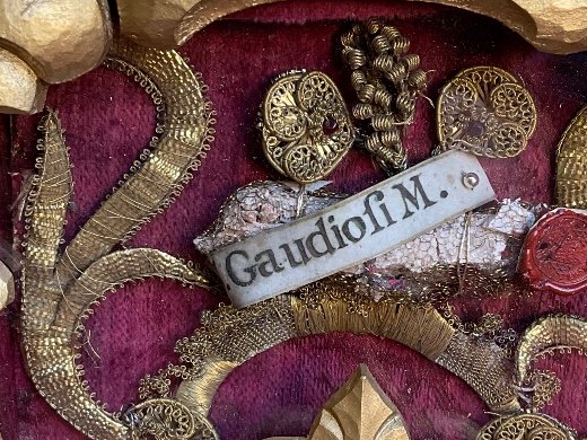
Q1. Along the viewing direction, how far away is the surface at (432, 389)? Give it in centimeters. A rough figure will do. Answer in a sentence.
A1. It's roughly 33 cm from the lens.

Q2. Say the depth of the paper label. Give it in centimeters. A rough figure will do. Tell me briefly.
A2. Close to 31 cm.

Q3. Quick one: depth of the red wax seal? Give it in centimeters. A rough figure will do. Tell me briefly.
A3. About 32 cm.

Q4. Find the depth of the surface at (104, 222). Give it in centimeters. A rough figure will do. Answer in a sentence.
A4. The surface at (104, 222) sits about 32 cm away.

Q5. What's the distance from my viewpoint to the surface at (452, 154)? Give it in centimeters. A rough figure will do. Answer in a sentence.
A5. The camera is 31 cm from the surface at (452, 154).

Q6. Depth estimate for the surface at (221, 384), please. Give it in centimeters. A rough figure will do. Answer in a sentence.
A6. That's 33 cm.

Q7. Can you measure the paper label at pixel (352, 228) to the red wax seal at pixel (569, 249)? Give it in centimeters. A rough figure will do. Tell me briefly.
A7. Straight line: 4 cm.

